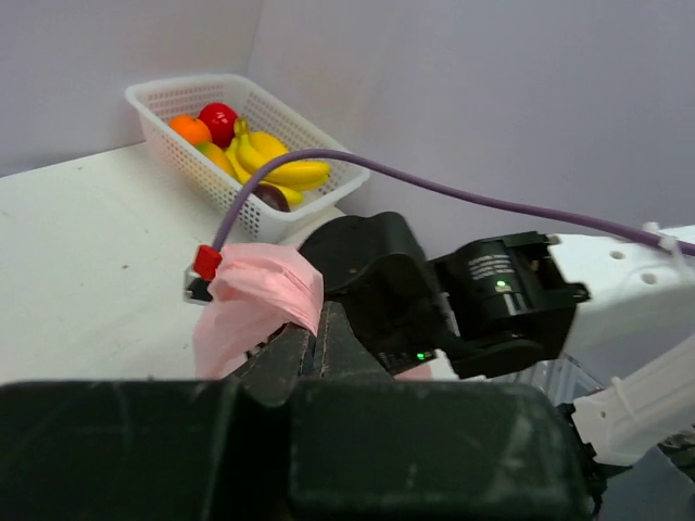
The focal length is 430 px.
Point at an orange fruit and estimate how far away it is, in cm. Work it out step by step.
Pixel: (189, 127)
Endpoints: (176, 116), (208, 142)
Apparent span = √((208 - 176)² + (142 - 116)²) = 41 px
True span ≈ 6.5 cm
Distance = focal length × true span / apparent span = 430 × 6.5 / 41 = 68.2 cm
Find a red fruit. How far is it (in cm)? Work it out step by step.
Pixel: (218, 116)
Endpoints: (200, 115), (232, 131)
Apparent span = √((232 - 200)² + (131 - 115)²) = 36 px
True span ≈ 5.9 cm
Distance = focal length × true span / apparent span = 430 × 5.9 / 36 = 70.5 cm
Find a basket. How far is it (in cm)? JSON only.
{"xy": [160, 100], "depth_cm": 69.2}
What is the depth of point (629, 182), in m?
0.591
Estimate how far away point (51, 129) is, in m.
0.598
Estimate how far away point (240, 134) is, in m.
0.736
